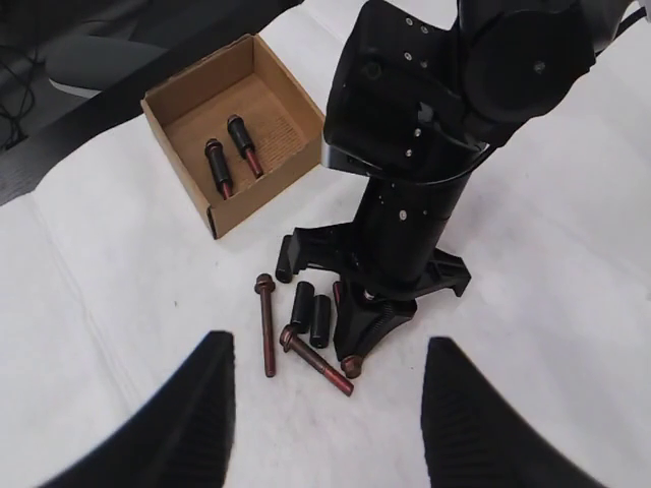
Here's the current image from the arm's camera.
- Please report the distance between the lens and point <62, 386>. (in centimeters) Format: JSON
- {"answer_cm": 37.5}
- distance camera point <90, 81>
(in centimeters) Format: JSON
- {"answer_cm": 56.7}
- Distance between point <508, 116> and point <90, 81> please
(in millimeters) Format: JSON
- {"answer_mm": 498}
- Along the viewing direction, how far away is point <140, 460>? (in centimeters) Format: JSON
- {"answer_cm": 7.4}
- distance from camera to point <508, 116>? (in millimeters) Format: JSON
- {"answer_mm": 225}
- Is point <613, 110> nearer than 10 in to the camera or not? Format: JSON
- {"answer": false}
